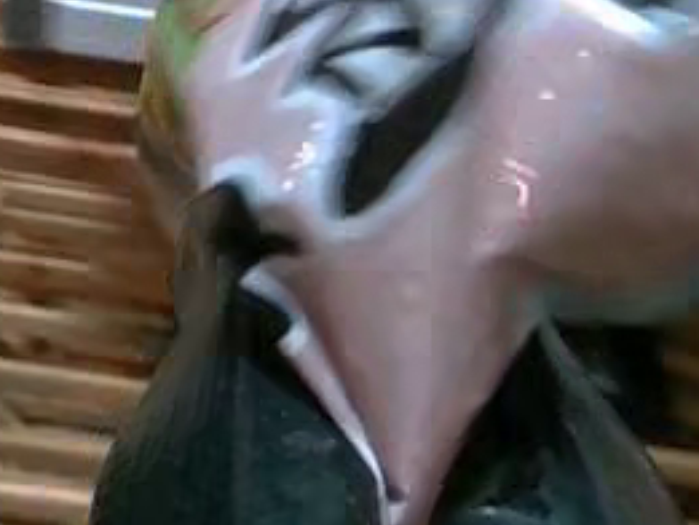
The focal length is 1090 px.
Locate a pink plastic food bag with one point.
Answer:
[528,116]

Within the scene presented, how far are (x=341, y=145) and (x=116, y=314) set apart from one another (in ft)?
1.421

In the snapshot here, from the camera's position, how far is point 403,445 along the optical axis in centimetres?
6.5

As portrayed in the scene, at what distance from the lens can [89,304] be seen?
0.486 metres

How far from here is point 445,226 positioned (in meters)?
0.065

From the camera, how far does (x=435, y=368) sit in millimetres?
65

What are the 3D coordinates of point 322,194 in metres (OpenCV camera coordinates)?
(-0.002, -0.004, 0.067)

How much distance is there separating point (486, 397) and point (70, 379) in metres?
0.443

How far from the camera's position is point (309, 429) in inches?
2.49

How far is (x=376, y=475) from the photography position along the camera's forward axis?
6.5 centimetres

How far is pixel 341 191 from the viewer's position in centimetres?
6.7

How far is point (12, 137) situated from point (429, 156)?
1.107ft

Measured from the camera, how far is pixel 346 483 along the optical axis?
2.46 inches

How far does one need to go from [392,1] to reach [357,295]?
0.022 m

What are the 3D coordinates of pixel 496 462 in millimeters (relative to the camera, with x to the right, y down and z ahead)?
(8, 11, 63)
